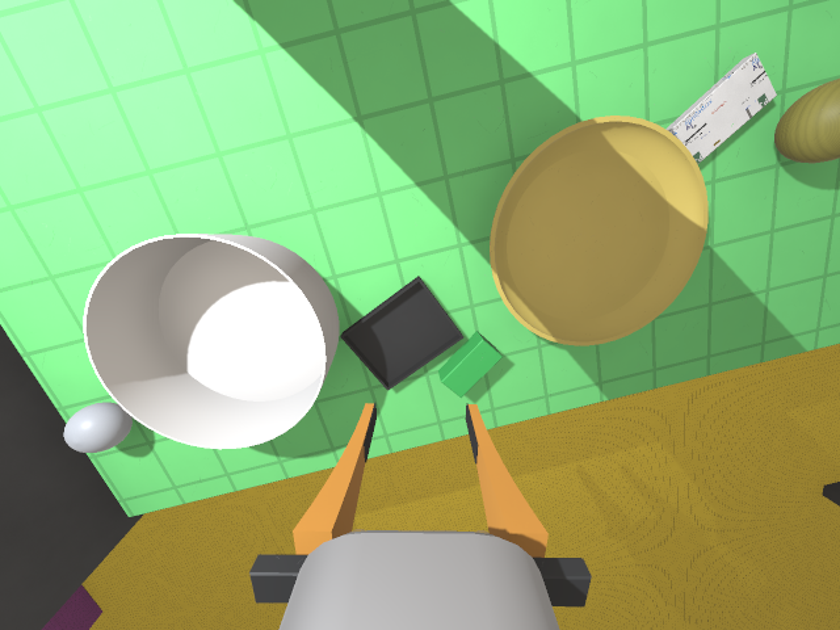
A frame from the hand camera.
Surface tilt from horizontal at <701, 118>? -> 0 degrees
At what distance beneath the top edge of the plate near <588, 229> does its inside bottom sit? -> 1.6 cm
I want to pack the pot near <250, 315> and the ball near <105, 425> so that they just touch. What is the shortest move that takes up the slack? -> 5.9 cm
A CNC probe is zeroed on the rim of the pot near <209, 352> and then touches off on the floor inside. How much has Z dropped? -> 6.2 cm
